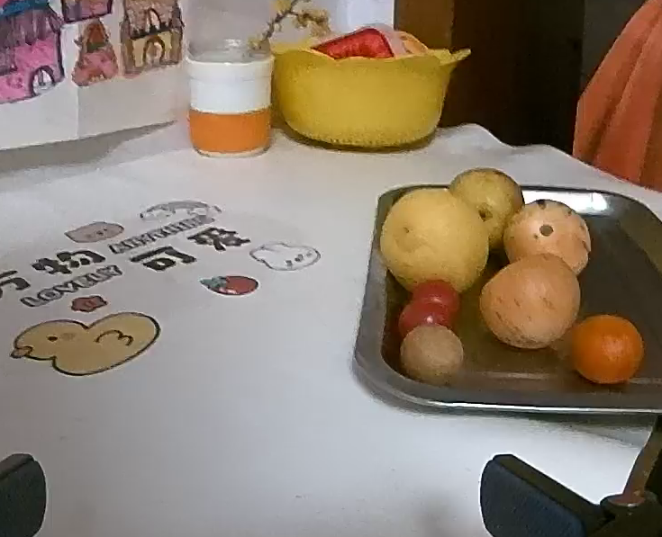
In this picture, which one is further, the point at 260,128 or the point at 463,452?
the point at 260,128

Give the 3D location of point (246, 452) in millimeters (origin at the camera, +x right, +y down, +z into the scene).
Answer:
(-30, 66, 234)

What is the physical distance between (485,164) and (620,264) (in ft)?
0.86

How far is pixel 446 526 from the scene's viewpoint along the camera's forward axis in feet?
0.67

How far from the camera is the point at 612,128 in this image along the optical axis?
873 mm

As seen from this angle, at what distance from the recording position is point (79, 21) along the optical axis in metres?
0.50

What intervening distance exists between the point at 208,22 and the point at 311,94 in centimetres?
13.0

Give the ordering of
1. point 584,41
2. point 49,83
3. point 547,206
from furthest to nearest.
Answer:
point 584,41
point 49,83
point 547,206

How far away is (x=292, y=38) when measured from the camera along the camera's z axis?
25.64 inches

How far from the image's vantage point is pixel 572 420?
25.5 centimetres

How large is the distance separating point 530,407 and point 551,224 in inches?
6.05

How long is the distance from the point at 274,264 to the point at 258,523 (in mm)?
211

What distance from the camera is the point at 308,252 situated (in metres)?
0.41

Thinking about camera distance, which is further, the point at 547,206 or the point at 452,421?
the point at 547,206

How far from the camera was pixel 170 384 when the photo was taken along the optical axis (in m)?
0.27

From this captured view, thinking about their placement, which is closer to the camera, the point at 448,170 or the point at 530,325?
the point at 530,325

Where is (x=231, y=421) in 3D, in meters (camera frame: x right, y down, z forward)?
(-0.037, 0.059, 0.252)

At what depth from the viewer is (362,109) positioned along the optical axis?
2.042 ft

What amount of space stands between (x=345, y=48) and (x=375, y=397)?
1.526 ft

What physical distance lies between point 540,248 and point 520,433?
0.14 metres

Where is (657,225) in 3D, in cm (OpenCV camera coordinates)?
(22.5, -3.1, 42.4)

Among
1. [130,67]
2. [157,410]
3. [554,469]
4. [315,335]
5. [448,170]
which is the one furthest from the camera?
[448,170]

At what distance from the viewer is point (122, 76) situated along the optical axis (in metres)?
0.56
